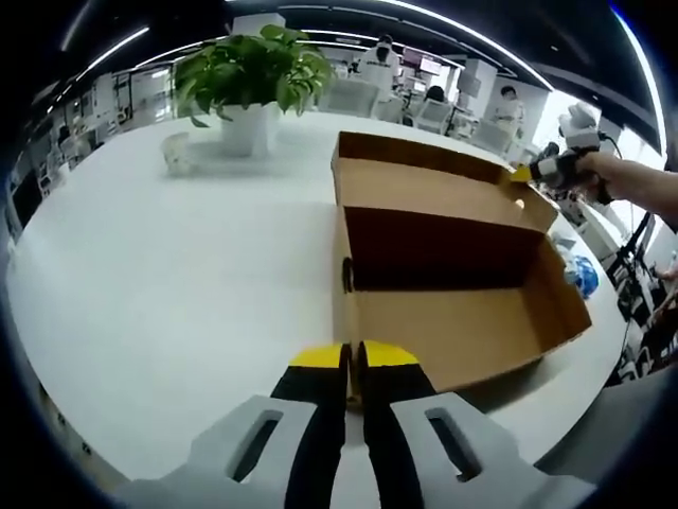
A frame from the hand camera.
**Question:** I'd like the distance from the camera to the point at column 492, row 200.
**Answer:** Along the camera's viewing axis, the point at column 492, row 200 is 27.0 cm out.

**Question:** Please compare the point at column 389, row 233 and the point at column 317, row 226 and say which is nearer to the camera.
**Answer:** In the comparison between the point at column 389, row 233 and the point at column 317, row 226, the closer to the camera is the point at column 389, row 233.

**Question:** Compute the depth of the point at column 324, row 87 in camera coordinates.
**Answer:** The point at column 324, row 87 lies at roughly 44.6 cm from the camera.

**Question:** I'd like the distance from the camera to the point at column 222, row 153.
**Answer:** As far as I can tell, the point at column 222, row 153 is 46.3 cm from the camera.

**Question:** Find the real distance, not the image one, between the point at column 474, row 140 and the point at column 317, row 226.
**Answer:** Taking depth into account, the point at column 474, row 140 and the point at column 317, row 226 are 283.7 cm apart.

